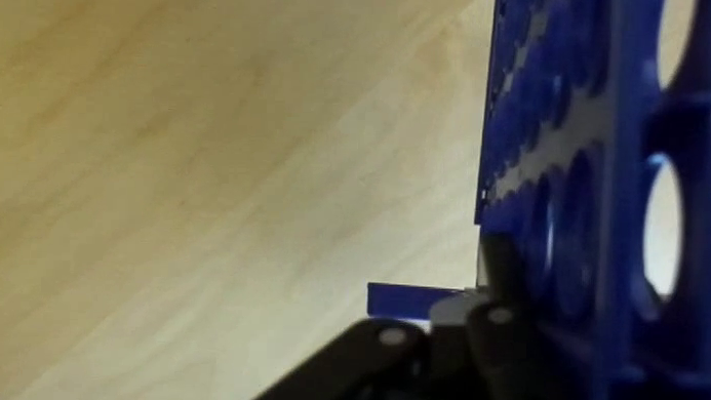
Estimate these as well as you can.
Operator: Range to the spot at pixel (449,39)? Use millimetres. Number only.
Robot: 366
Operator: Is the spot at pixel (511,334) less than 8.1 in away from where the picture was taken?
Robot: yes
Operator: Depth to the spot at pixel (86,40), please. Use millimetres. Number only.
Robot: 293
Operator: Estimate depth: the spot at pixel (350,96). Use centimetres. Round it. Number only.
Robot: 35
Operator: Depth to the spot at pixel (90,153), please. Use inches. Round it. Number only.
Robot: 12
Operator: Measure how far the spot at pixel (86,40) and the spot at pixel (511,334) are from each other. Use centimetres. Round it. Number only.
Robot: 23
